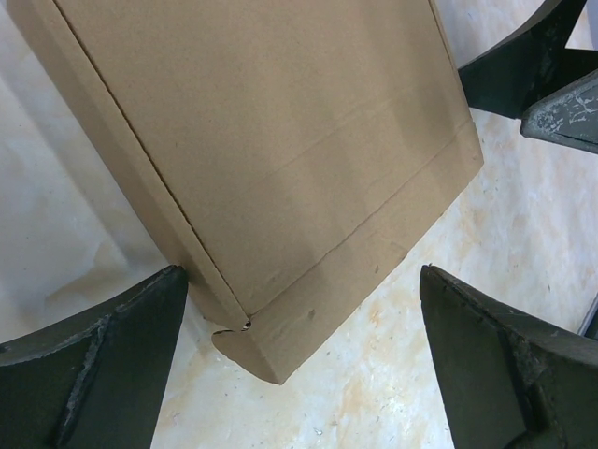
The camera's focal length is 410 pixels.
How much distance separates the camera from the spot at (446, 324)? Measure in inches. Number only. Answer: 4.8
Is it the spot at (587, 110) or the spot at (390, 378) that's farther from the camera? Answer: spot at (390, 378)
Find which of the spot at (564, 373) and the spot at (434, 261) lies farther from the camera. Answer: spot at (434, 261)
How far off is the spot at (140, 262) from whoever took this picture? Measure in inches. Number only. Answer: 6.2
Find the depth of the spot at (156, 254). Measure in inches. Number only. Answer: 6.3
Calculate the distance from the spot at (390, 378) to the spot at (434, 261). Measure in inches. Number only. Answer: 3.4
